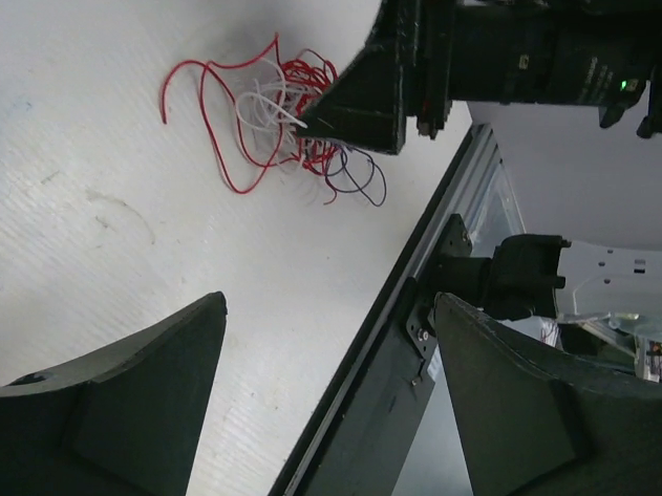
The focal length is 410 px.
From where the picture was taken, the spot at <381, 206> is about 17.4 inches away.
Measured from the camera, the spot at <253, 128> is 12.4 inches away.
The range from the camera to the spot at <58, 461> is 2.4 inches.
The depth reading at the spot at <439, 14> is 8.8 inches.
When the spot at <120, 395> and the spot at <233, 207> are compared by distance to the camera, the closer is the spot at <120, 395>.
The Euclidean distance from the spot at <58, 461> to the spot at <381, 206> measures 15.7 inches.
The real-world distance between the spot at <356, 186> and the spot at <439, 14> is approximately 7.9 inches.
